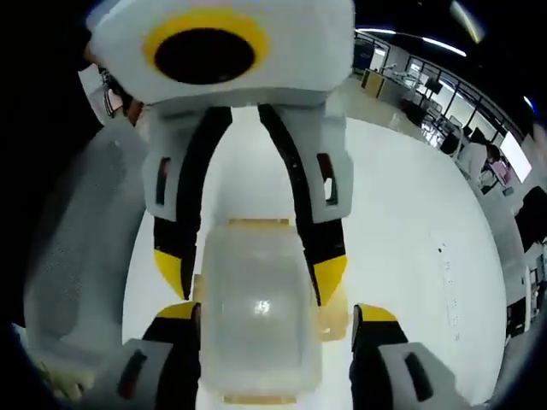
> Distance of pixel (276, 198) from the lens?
29.6cm
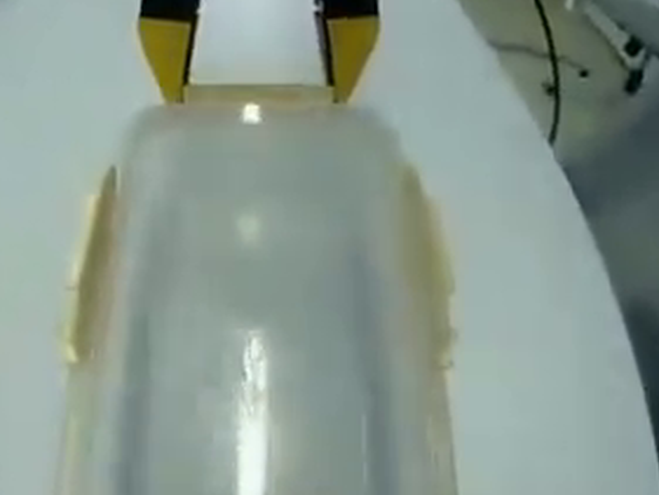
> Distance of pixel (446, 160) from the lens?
29.8cm
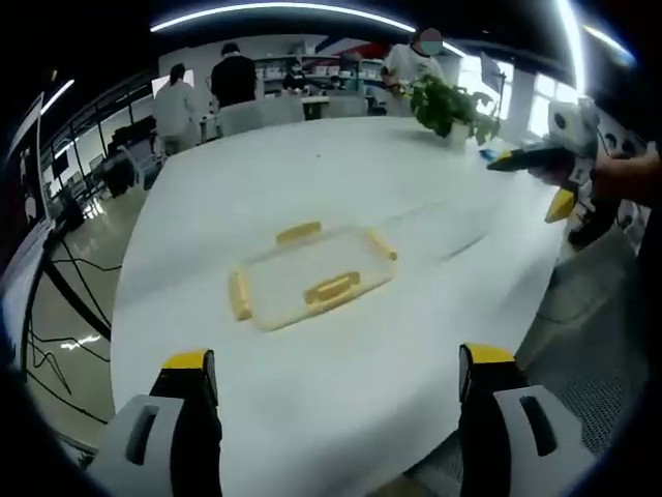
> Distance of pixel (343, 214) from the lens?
34.9cm
